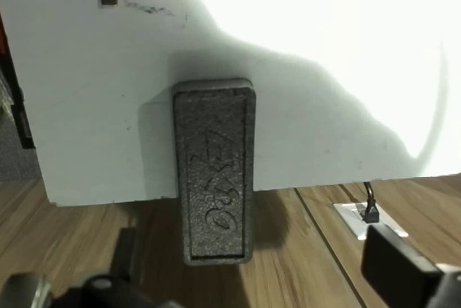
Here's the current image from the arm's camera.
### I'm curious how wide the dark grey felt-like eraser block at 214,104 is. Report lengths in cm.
4.7

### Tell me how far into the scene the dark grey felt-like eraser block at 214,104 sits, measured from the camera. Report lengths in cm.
24.5

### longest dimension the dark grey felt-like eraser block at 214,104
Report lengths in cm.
12.1

